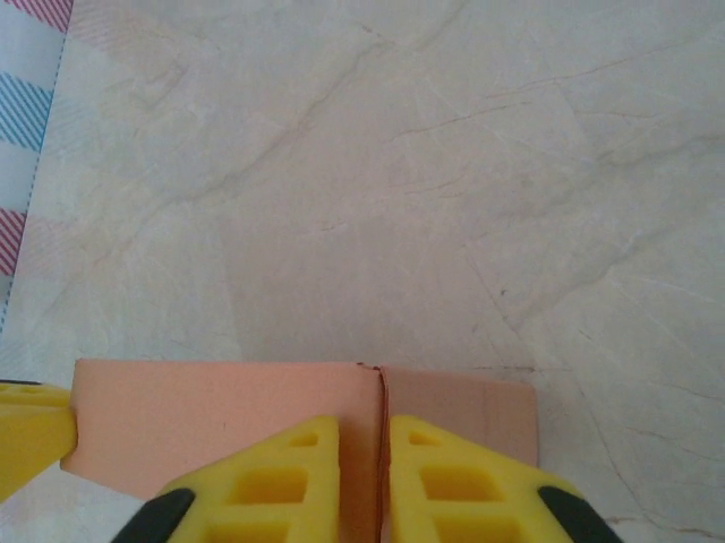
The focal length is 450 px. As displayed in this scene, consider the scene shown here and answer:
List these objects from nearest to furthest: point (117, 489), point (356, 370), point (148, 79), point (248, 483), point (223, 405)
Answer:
point (248, 483) → point (356, 370) → point (223, 405) → point (117, 489) → point (148, 79)

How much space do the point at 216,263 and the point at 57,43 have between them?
0.56 metres

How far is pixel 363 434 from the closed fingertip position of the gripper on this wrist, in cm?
0.1

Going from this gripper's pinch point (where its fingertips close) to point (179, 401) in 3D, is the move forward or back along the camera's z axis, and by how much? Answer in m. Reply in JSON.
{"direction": "forward", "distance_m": 0.045}

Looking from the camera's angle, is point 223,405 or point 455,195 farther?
point 455,195

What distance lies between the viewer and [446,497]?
7.3 cm

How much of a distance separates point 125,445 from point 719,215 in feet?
0.69

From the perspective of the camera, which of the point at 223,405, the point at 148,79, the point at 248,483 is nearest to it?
the point at 248,483

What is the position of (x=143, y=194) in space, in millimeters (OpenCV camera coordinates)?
(-183, -68, 379)

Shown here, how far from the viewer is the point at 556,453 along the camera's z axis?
0.523 ft

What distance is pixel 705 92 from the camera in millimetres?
150

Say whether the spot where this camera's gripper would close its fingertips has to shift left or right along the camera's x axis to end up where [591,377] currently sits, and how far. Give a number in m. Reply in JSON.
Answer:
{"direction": "right", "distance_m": 0.082}

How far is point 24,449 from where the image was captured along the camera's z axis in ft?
0.50

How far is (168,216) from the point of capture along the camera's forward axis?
0.35 m

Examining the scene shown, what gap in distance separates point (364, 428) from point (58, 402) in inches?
5.99

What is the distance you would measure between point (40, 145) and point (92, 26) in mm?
193

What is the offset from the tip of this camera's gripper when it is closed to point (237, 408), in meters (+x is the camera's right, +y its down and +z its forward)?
(-0.034, 0.002, 0.028)

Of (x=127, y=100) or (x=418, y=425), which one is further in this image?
(x=127, y=100)

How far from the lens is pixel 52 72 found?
24.26 inches

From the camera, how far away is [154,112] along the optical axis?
15.37 inches

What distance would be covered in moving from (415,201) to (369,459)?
14.4 cm

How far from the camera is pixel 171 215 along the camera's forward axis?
0.34 meters

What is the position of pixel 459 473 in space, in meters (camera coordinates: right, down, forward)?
(0.016, 0.032, 0.071)

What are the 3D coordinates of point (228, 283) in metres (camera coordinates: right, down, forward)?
(-0.084, 0.007, 0.289)

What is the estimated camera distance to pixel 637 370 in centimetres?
14.9

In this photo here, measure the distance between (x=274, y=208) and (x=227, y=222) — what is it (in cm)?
4.6

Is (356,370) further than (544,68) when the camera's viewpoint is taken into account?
No
